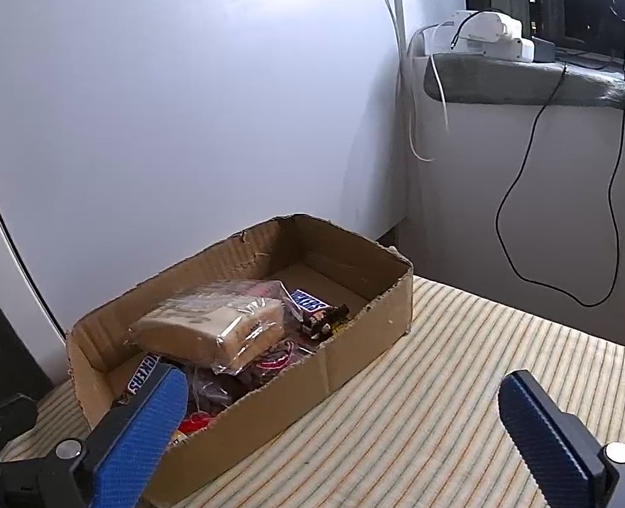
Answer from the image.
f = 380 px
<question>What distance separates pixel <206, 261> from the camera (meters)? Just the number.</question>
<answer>0.347</answer>
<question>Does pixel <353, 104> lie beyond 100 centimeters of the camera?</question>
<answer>no</answer>
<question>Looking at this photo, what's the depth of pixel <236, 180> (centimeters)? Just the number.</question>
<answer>42.8</answer>
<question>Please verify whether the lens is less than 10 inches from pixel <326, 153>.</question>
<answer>no</answer>
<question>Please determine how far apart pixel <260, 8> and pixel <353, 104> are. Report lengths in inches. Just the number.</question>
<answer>8.4</answer>
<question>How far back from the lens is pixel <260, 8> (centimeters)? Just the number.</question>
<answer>36.6</answer>
